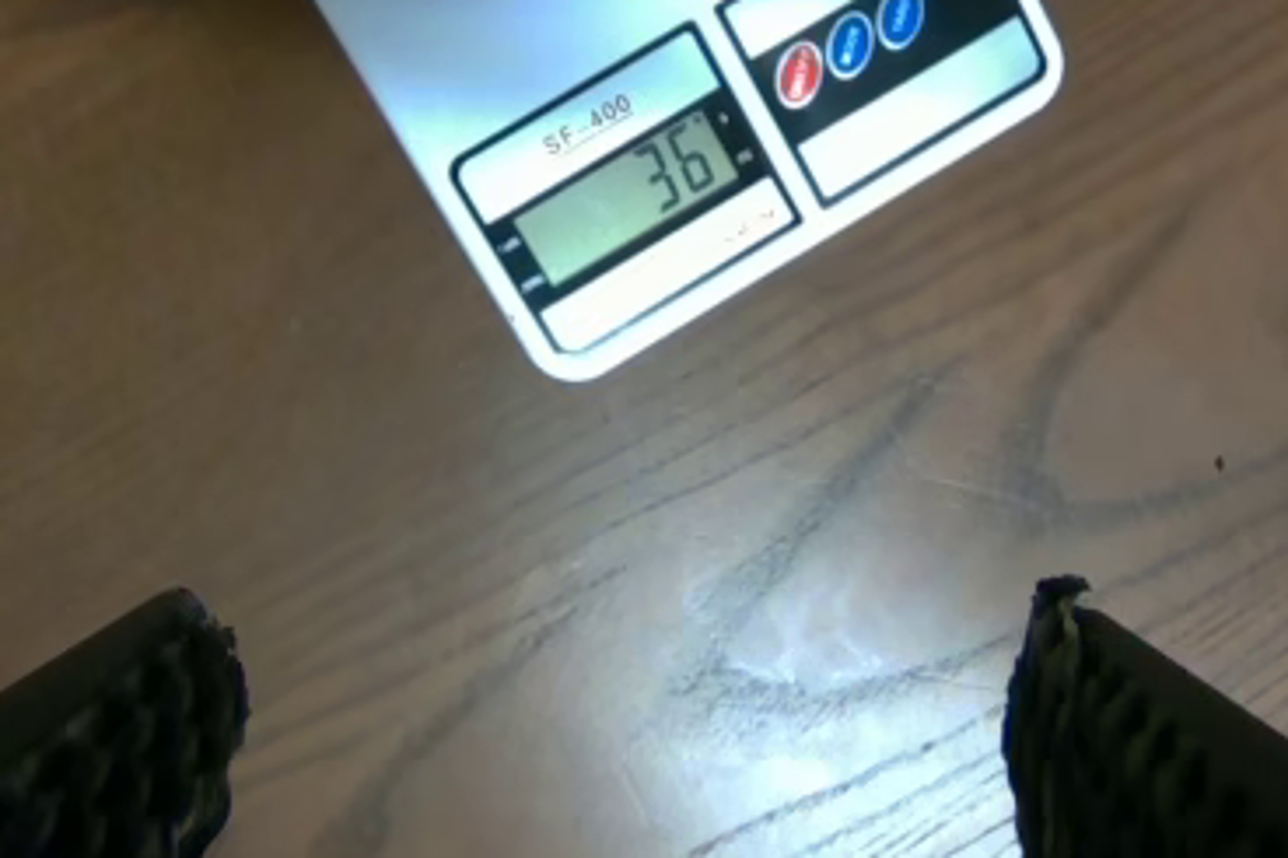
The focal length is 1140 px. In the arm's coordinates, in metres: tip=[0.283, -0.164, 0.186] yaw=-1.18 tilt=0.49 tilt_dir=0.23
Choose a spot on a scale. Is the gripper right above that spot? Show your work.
Scale: pixel (670, 99)
Going straight down, the gripper lands at: (564, 423)
Error right in the image ≈ 0.024 m
Error up in the image ≈ 0.079 m
Image right, in the arm's axes = (cos(yaw), sin(yaw)) = (cos(-1.18), sin(-1.18)) = (0.381, -0.925)
Image up, in the arm's axes = (-sin(yaw), cos(yaw)) = (0.925, 0.381)
Move = error right · image right + error up · image up = 0.024 · (0.381, -0.925) + 0.079 · (0.925, 0.381) = (0.082, 0.008) m
Target = tip + move = (0.283, -0.164) + (0.082, 0.008) = (0.365, -0.156) m
Length of the move = √(0.082² + 0.008²) = 0.082 m
Lined up (within 0.02 m)? 0.082 ≥ 0.02, so no
